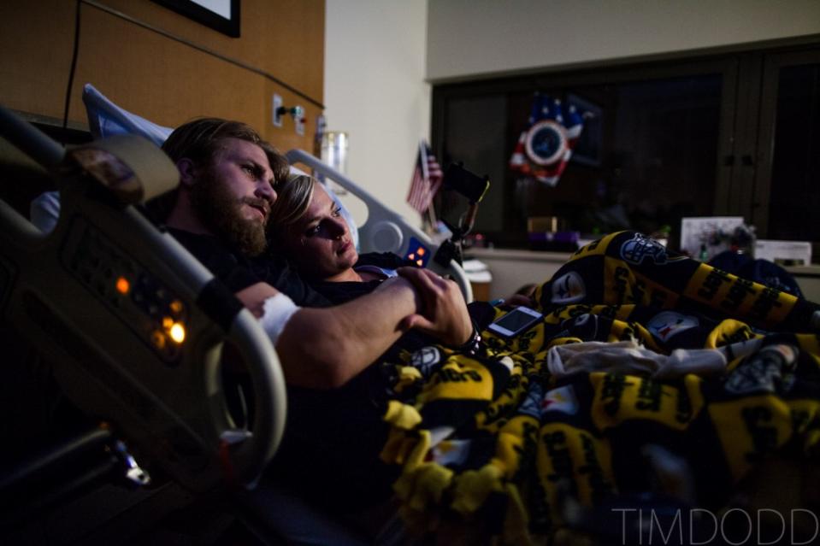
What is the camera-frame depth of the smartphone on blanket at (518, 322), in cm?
123.4
